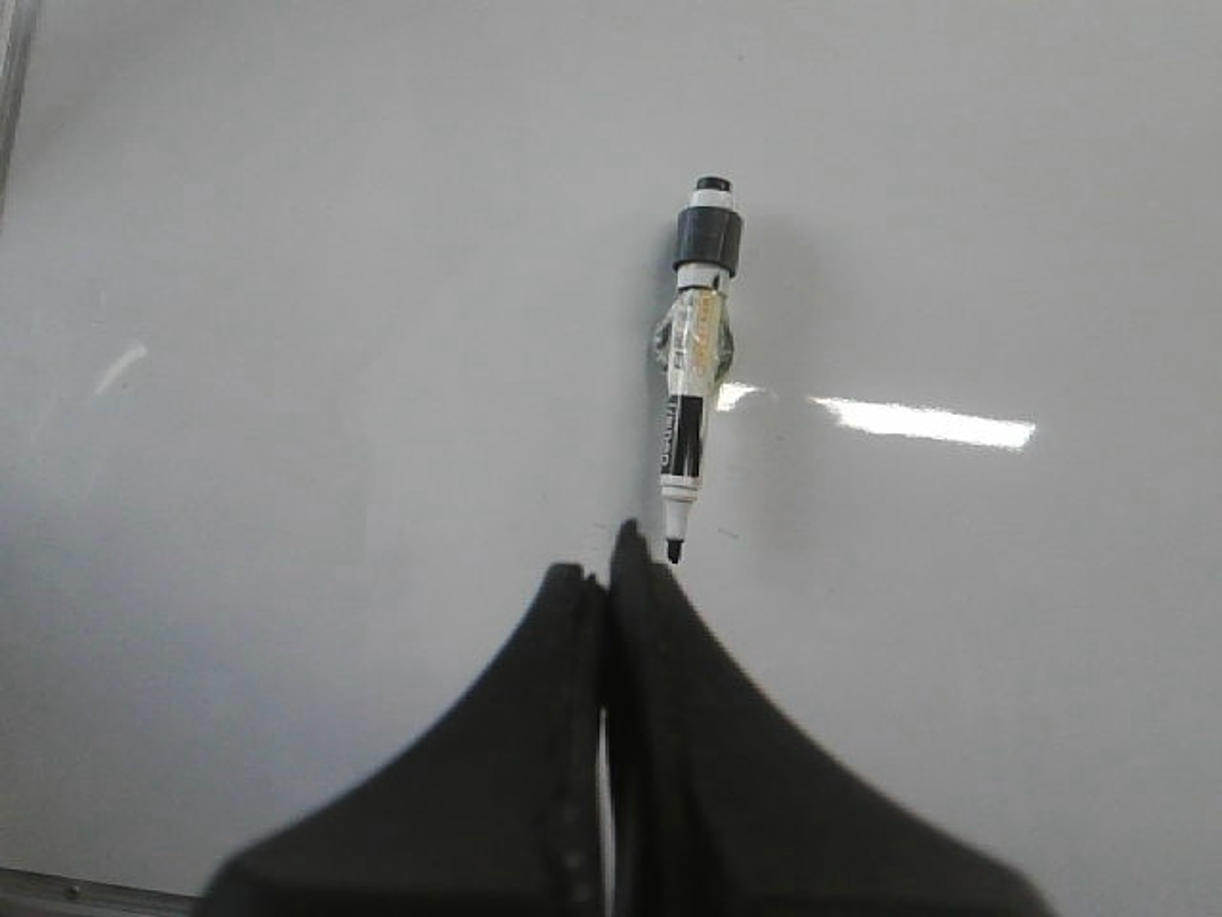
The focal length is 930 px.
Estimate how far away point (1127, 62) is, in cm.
36.2
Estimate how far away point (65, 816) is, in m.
0.368
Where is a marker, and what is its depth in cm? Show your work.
Pixel: (694, 333)
Edges: (678, 561), (707, 178)
Size in the image = sqrt((707 - 678)^2 + (561 - 178)^2) = 384 px
Actual size ≈ 14.1 cm
Distance from the camera = focal length * actual size / size in the image = 930 * 14.1 / 384 = 34.1 cm
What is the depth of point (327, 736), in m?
0.362
